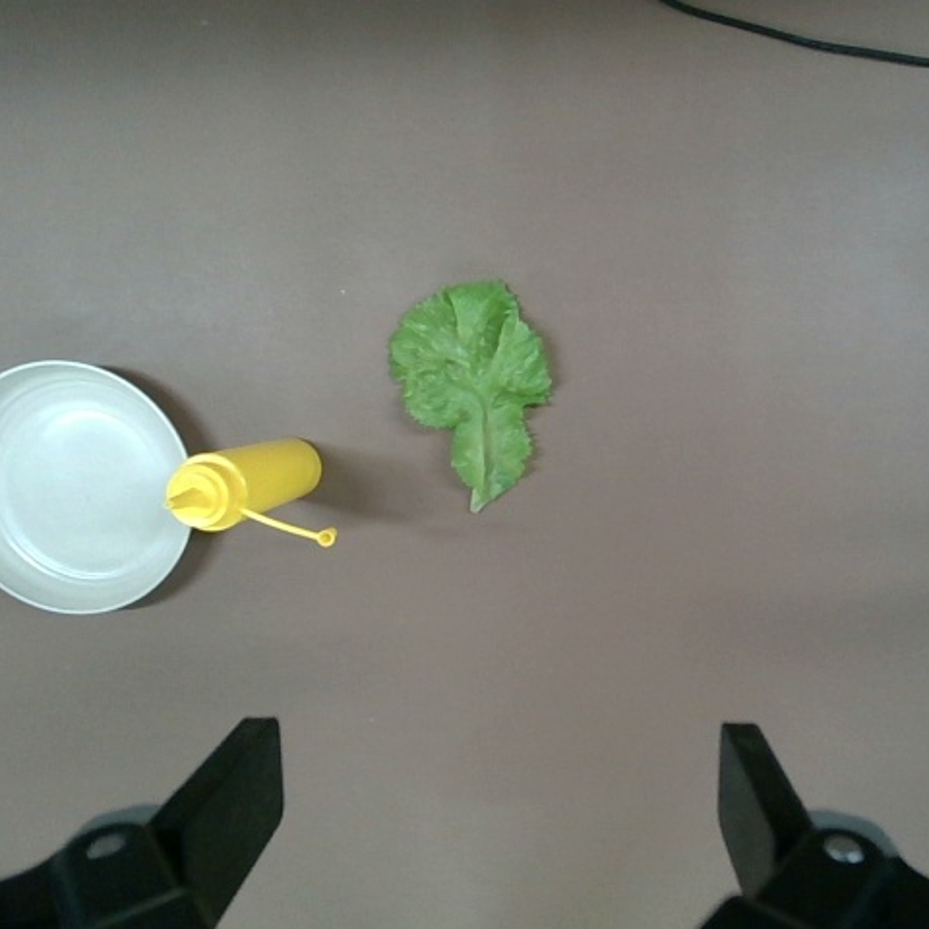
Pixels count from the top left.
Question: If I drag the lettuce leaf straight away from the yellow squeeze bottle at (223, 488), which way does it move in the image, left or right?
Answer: right

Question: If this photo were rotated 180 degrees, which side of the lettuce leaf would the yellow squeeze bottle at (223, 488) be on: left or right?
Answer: right

